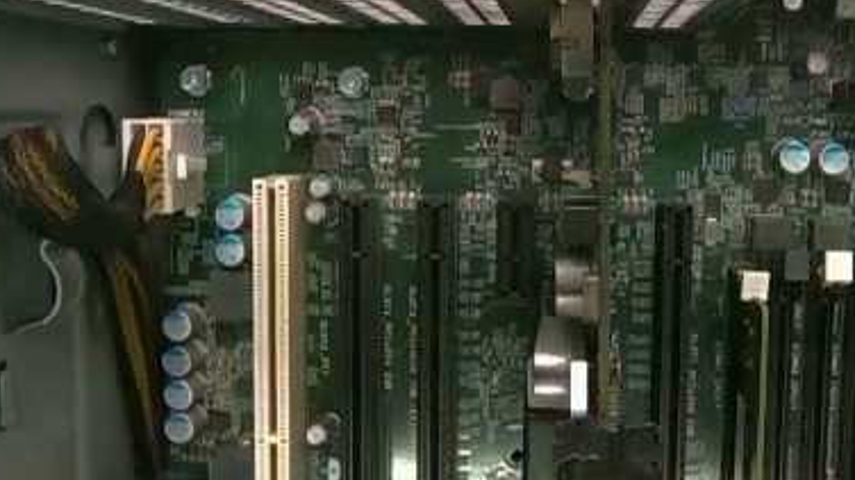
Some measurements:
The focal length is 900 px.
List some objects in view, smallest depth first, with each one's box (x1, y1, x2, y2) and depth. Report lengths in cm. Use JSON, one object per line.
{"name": "blue silver capacitor", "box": [773, 139, 812, 177], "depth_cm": 22.5}
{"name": "blue silver capacitor", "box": [814, 139, 850, 177], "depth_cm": 22.6}
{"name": "blue silver capacitor", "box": [214, 193, 252, 232], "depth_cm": 22.9}
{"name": "blue silver capacitor", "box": [214, 234, 248, 268], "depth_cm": 23.0}
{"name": "blue silver capacitor", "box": [161, 303, 209, 344], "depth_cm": 23.2}
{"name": "blue silver capacitor", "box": [161, 339, 207, 380], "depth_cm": 23.2}

